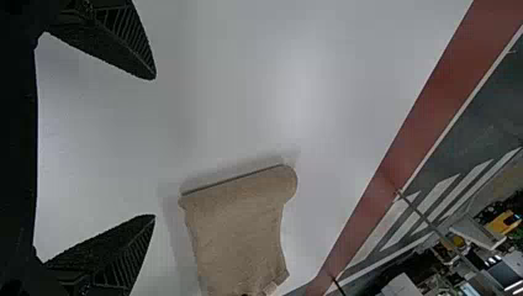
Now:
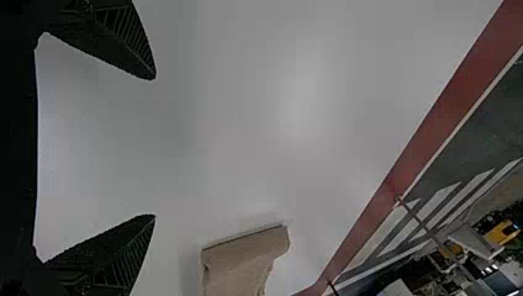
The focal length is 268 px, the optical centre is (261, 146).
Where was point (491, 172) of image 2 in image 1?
[489, 163]
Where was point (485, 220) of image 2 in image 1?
[486, 210]
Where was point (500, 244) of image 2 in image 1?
[502, 234]
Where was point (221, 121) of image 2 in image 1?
[207, 112]
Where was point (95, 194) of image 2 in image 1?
[86, 188]
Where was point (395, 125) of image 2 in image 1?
[383, 113]
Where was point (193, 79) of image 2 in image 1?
[175, 70]
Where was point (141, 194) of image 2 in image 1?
[132, 188]
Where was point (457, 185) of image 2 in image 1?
[456, 177]
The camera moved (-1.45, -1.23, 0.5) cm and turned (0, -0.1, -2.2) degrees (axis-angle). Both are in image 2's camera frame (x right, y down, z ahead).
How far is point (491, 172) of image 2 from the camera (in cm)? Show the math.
Same point in image 1: (489, 163)
Lens distortion: small
With the camera's turn undone = (489, 163) rotated by (0, 0.1, 2.2) degrees = (489, 172)
Parallax in x = 489 − 491 = -2 px, too small to triangulate
Depth by eye ≈ 466.6 cm
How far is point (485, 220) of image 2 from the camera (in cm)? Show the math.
Same point in image 1: (486, 210)
Lens distortion: small
With the camera's turn undone = (486, 210) rotated by (0, 0.1, 2.2) degrees = (484, 219)
Parallax in x = 484 − 485 = -1 px, too small to triangulate
Depth by eye ≈ 720.6 cm
